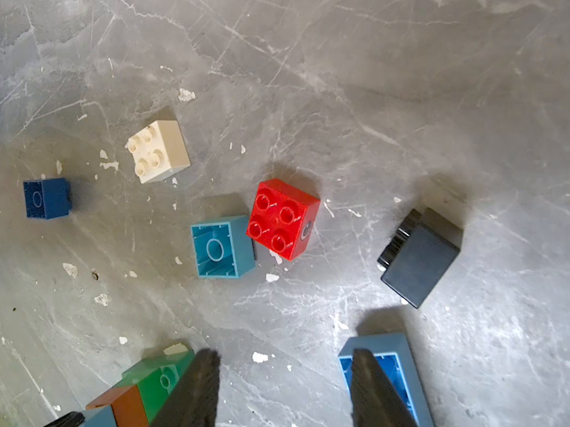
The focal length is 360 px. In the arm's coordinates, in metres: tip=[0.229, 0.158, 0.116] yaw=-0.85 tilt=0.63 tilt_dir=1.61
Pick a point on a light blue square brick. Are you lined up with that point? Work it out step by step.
Light blue square brick: pixel (224, 248)
Going straight down, the gripper lands at: (382, 252)
Gap right in the picture ≈ -0.088 m
Gap up in the picture ≈ -0.006 m
Picture right, in the arm's axes = (cos(yaw), sin(yaw)) = (cos(-0.85), sin(-0.85)) = (0.660, -0.751)
Picture up, in the arm's axes = (-sin(yaw), cos(yaw)) = (0.751, 0.660)
Move = gap right × picture right + gap up × picture up = -0.088 × (0.660, -0.751) + (-0.006) × (0.751, 0.660) = (-0.063, 0.062) m
Goal = tip + move = (0.229, 0.158) + (-0.063, 0.062) = (0.166, 0.220) m
Length of the move = √((-0.063)² + 0.062²) = 0.088 m
Lined up (within 0.02 m)? 0.088 ≥ 0.02, so no
